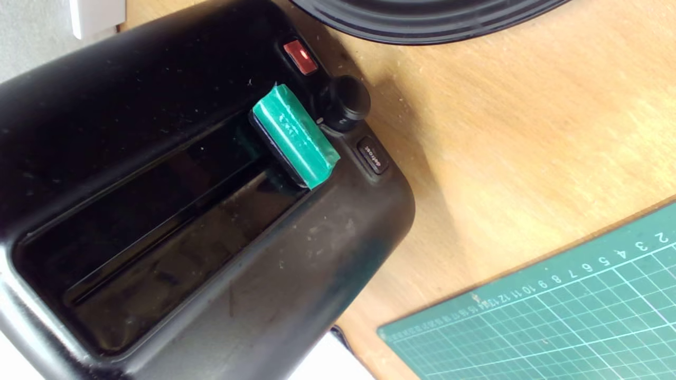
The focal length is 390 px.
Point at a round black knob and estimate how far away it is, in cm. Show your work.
Location: (348, 107)
Opposite edges: (327, 101), (370, 106)
Size in the image = √((370 − 327)² + (106 − 101)²) = 43 px
Real size ≈ 2.3 cm
Depth = focal length × real size ÷ size in the image = 390 × 2.3 ÷ 43 = 20.9 cm
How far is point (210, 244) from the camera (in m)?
0.168
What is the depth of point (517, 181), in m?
0.207
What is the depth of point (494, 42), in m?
0.180
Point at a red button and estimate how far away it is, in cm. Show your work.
Location: (294, 48)
Opposite edges: (290, 42), (312, 72)
Size in the image = √((312 − 290)² + (72 − 42)²) = 37 px
Real size ≈ 1.9 cm
Depth = focal length × real size ÷ size in the image = 390 × 1.9 ÷ 37 = 20.0 cm
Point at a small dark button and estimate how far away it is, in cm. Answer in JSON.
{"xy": [369, 148], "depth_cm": 22.2}
